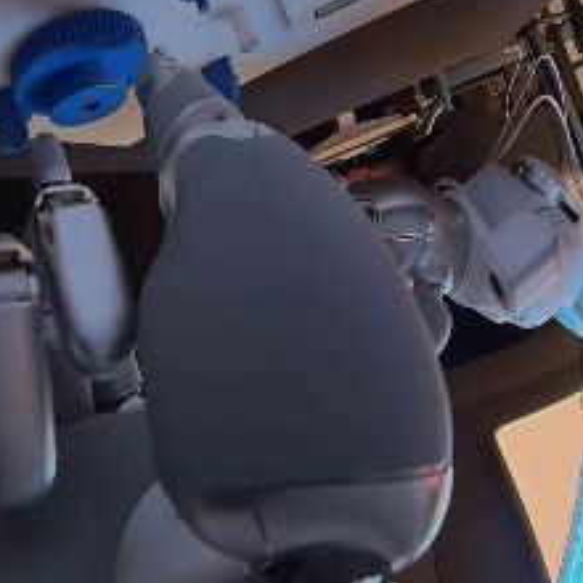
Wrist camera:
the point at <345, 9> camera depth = 6.9 in
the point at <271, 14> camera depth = 6.4 in
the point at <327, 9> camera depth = 6.5 in
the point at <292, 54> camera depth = 9.1 in
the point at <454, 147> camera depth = 58.9 in
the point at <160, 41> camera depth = 5.5 in
